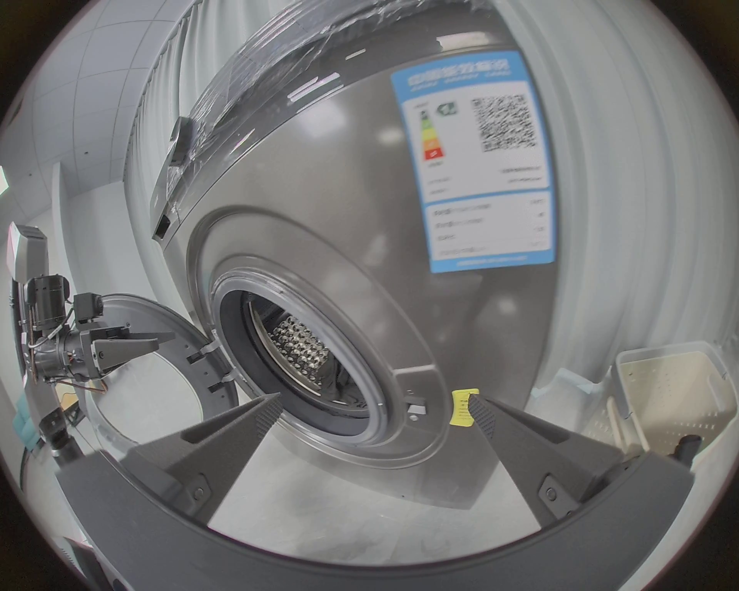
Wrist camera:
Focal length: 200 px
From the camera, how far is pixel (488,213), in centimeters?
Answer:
8.5
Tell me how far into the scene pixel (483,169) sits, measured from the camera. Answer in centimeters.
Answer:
7.7
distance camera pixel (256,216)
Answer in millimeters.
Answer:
149
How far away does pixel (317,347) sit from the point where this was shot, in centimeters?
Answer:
51.5
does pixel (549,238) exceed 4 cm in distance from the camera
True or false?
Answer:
True.
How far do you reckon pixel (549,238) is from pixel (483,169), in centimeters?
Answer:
4.8
